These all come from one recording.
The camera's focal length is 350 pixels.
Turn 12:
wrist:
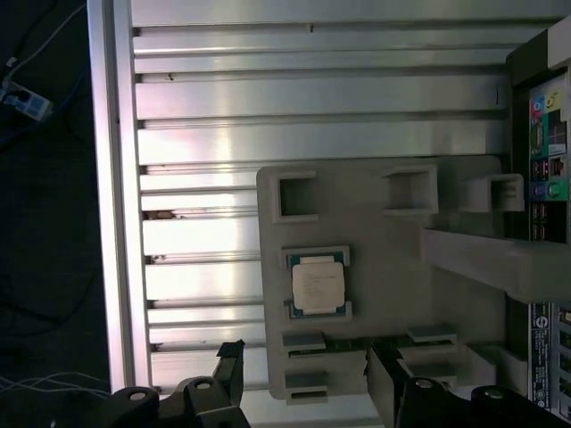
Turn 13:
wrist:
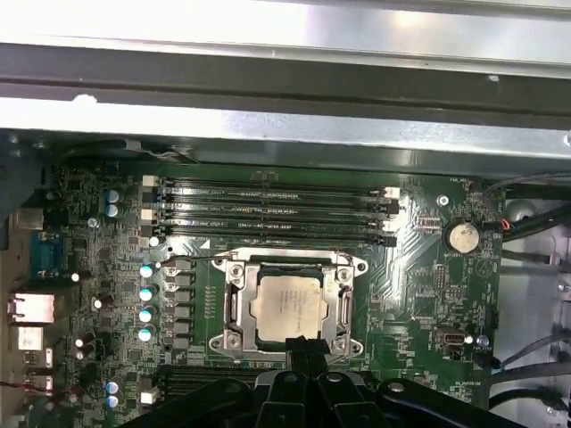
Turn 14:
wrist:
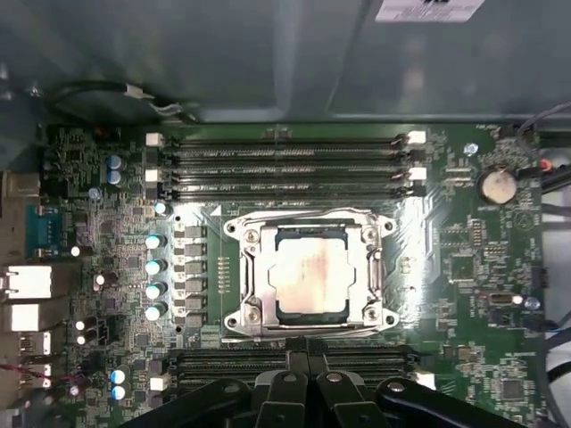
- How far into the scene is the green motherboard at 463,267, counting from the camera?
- 0.22 metres
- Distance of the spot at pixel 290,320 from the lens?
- 0.21 metres
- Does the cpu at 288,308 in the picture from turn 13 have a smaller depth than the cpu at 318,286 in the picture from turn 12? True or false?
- true
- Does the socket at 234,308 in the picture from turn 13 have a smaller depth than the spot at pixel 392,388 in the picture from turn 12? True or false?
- false
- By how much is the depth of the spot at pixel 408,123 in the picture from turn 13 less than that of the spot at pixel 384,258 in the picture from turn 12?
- 0.23 metres
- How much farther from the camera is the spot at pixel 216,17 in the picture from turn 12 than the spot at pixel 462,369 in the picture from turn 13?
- 0.06 metres
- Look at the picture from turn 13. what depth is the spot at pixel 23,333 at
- 0.21 metres
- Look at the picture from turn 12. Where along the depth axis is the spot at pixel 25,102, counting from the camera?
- 1.06 metres
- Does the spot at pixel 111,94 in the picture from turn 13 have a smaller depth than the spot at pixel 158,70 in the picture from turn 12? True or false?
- true
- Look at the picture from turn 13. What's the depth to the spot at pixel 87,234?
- 0.23 metres
